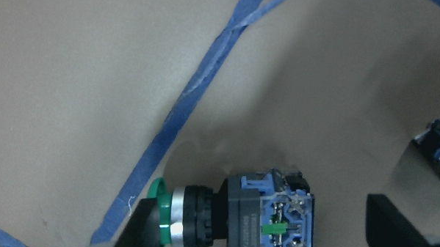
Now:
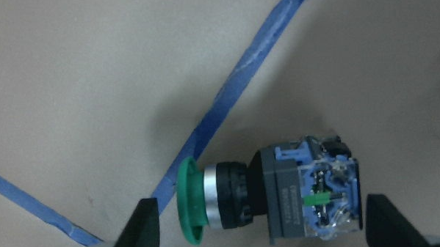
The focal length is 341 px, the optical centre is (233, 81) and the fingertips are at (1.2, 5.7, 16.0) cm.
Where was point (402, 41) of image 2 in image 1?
[331, 68]
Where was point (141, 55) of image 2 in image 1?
[94, 80]
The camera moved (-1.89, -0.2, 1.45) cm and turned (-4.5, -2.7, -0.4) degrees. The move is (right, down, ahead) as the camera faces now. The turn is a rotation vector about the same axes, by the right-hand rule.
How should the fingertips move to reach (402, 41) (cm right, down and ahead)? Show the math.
In image 1: (331, 68)
Lens distortion: small
Corrected for the turn = (331, 68) rotated by (4.5, 2.7, 0.4) degrees = (349, 41)
Parallax in x = 349 - 402 = -53 px
Pixels from centre = 349 - 233 = 116 px
Depth = (focal length * move right - pixels from centre * move ahead) / parallax = (341 * (-1.89) - 116 * 1.45) / (-53) = (-644.49 - 168.2) / (-53) = -812.69 / (-53) = 15.3 cm
Right of the camera = (x - centre x) * depth / focal length = (402 - 233) * 15.3 / 341 = 7.6 cm
Down from the camera = (y - centre y) * depth / focal length = (41 - 81) * 15.3 / 341 = -1.8 cm
From the fingertips = (right, down, depth) - fingertips = (7.6, -1.8, 15.3) - (1.2, 5.7, 16.0) = (6.4, -7.5, -0.7) cm
Between the fingers? no
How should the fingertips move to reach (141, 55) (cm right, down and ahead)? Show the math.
In image 1: (94, 80)
Lens distortion: small
Corrected for the turn = (94, 80) rotated by (4.5, 2.7, 0.4) degrees = (112, 53)
Parallax in x = 112 - 141 = -29 px
Pixels from centre = 112 - 233 = -121 px
Depth = (focal length * move right - pixels from centre * move ahead) / parallax = (341 * (-1.89) - (-121) * 1.45) / (-29) = (-644.49 - (-175.45)) / (-29) = -469.04 / (-29) = 16.2 cm
Right of the camera = (x - centre x) * depth / focal length = (141 - 233) * 16.2 / 341 = -4.4 cm
Down from the camera = (y - centre y) * depth / focal length = (55 - 81) * 16.2 / 341 = -1.2 cm
From the fingertips = (right, down, depth) - fingertips = (-4.4, -1.2, 16.2) - (1.2, 5.7, 16.0) = (-5.6, -6.9, 0.2) cm
Between the fingers? no
